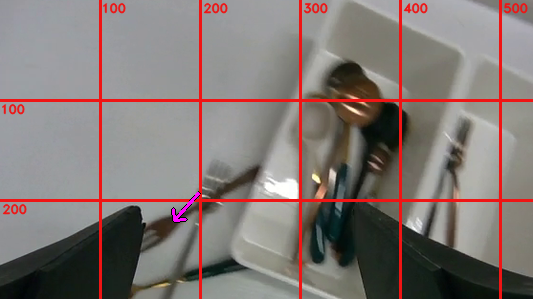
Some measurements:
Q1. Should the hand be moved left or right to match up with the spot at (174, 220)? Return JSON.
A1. {"result": "left"}

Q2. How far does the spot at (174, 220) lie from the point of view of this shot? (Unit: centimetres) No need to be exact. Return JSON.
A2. {"result_cm": 40}

